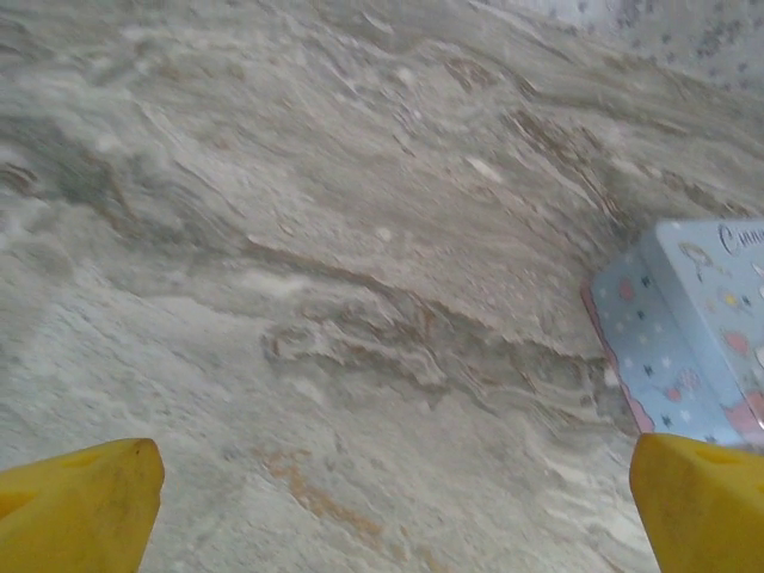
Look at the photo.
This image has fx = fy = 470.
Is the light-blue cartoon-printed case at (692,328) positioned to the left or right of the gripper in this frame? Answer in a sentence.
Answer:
The answer is right.
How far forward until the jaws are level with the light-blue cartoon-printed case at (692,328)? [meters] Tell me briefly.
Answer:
0.149 metres ahead.
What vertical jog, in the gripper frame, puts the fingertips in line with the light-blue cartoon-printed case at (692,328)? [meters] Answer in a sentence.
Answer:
The gripper should go 0.057 metres down.
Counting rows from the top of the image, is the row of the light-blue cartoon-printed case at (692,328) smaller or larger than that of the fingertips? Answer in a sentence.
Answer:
The row number is smaller for the light-blue cartoon-printed case at (692,328).
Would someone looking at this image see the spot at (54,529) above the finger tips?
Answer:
No.
